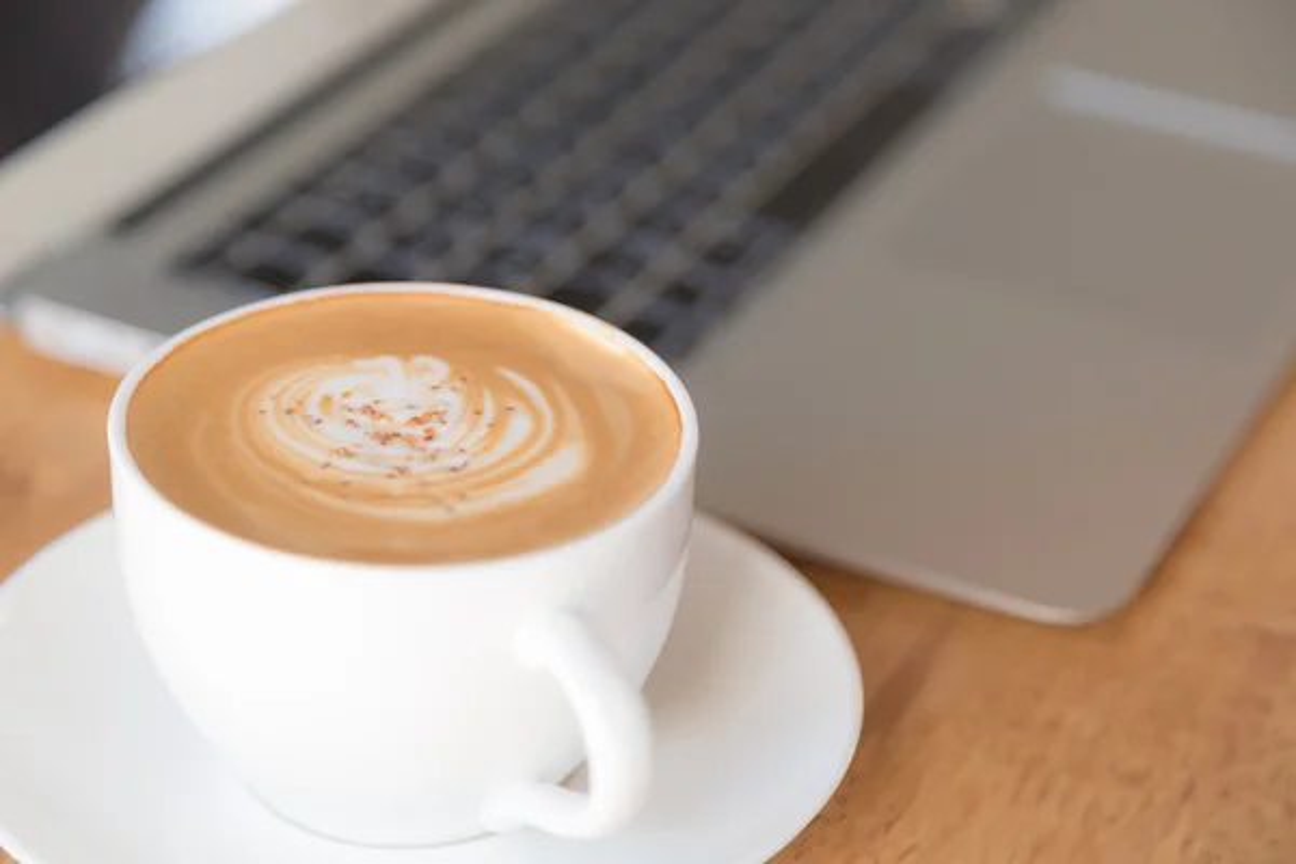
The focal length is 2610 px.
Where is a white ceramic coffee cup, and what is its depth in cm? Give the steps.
Location: (415, 653)
Edges: (135, 614), (640, 683)
Span in the image = √((640 − 135)² + (683 − 614)²) = 510 px
Physical span ≈ 8.6 cm
Distance = focal length × physical span / span in the image = 2610 × 8.6 / 510 = 44.0 cm
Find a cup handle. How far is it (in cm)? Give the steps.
Location: (599, 731)
Edges: (579, 837), (586, 625)
Span in the image = √((586 − 579)² + (837 − 625)²) = 212 px
Physical span ≈ 3.5 cm
Distance = focal length × physical span / span in the image = 2610 × 3.5 / 212 = 43.1 cm
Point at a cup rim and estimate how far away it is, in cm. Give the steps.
Location: (402, 567)
Edges: (109, 424), (696, 428)
Span in the image = √((696 − 109)² + (428 − 424)²) = 587 px
Physical span ≈ 10.2 cm
Distance = focal length × physical span / span in the image = 2610 × 10.2 / 587 = 45.4 cm
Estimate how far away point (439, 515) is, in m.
0.443
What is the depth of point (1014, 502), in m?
0.574
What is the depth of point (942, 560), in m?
0.553
